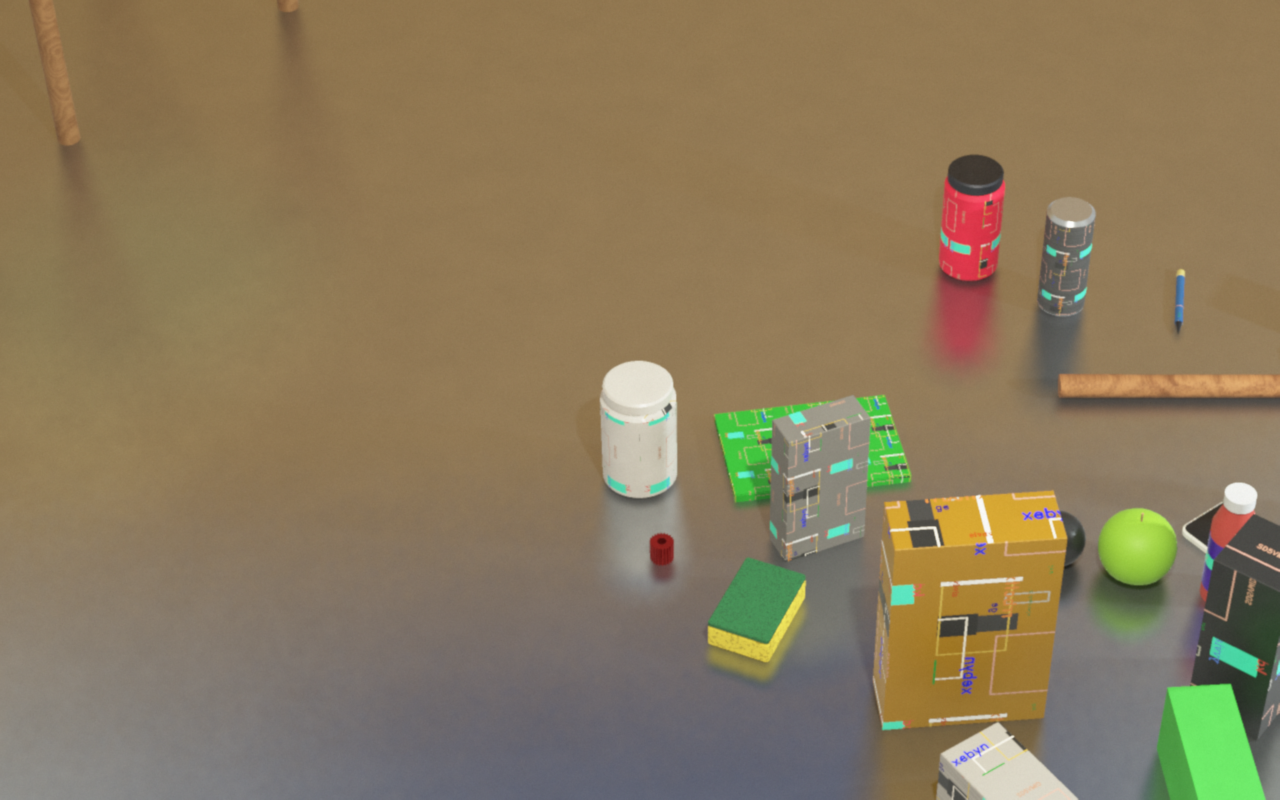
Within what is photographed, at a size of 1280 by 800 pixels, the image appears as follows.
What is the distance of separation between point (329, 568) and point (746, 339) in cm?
55.8

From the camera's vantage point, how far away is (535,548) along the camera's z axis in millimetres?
2601

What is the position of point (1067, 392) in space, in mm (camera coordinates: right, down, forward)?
(461, -8, 2744)

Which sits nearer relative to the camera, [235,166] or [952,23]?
[235,166]

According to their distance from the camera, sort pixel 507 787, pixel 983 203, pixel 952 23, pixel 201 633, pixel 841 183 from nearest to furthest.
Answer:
pixel 507 787 → pixel 201 633 → pixel 983 203 → pixel 841 183 → pixel 952 23

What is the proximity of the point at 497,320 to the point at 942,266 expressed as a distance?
51.3 centimetres

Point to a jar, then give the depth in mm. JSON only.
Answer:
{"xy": [972, 217], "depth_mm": 2844}

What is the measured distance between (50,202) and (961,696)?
1317 millimetres

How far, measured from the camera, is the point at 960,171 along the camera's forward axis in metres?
2.840

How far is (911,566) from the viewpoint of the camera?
2.266 metres

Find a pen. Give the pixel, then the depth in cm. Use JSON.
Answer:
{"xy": [1179, 299], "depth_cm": 286.7}

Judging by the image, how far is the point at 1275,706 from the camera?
2.394 meters

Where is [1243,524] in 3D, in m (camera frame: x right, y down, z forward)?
(0.581, 0.120, 2.450)

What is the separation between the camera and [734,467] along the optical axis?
2672mm

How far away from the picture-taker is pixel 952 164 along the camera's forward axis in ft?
9.352

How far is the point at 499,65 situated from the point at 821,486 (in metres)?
0.962

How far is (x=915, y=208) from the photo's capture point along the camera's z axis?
9.895 ft

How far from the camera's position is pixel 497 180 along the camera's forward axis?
10.082 ft

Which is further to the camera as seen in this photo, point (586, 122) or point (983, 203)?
point (586, 122)
